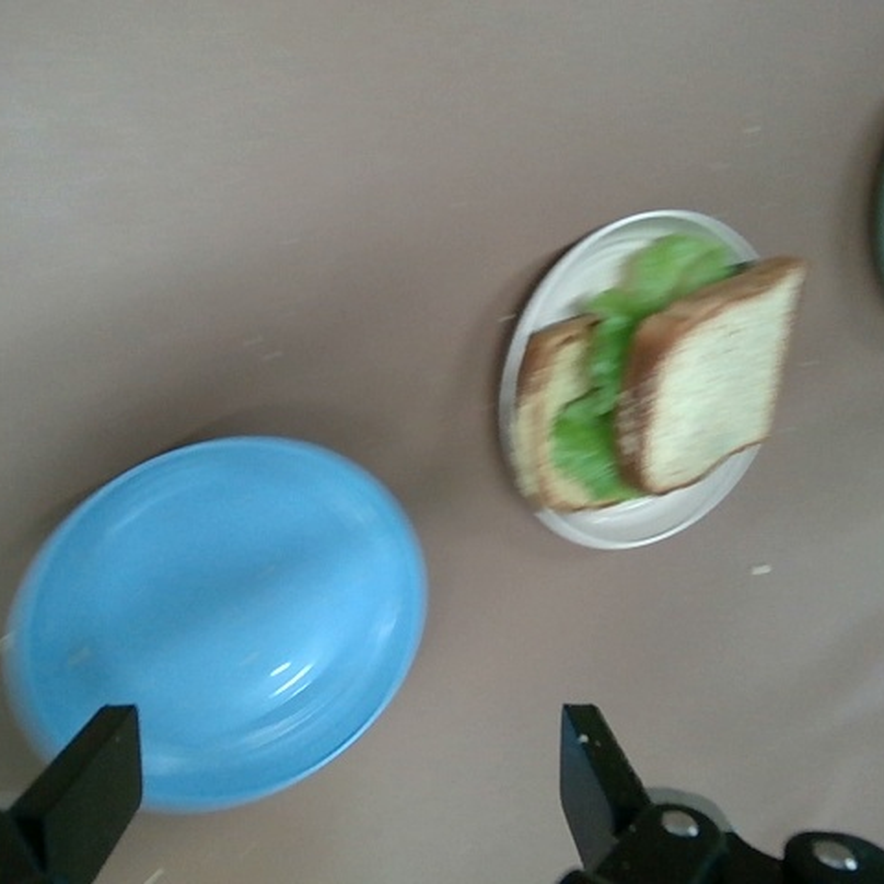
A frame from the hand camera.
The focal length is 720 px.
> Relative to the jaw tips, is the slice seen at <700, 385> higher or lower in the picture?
In the picture, the slice seen at <700, 385> appears higher than the jaw tips.
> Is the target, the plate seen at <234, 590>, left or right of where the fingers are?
Left, that's it.
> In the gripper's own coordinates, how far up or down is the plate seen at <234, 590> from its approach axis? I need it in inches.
Go 1.1 inches down.
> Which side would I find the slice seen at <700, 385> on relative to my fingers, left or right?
From what I can see, right.
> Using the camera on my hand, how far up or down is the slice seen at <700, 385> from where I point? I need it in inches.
3.0 inches up in the tool frame.
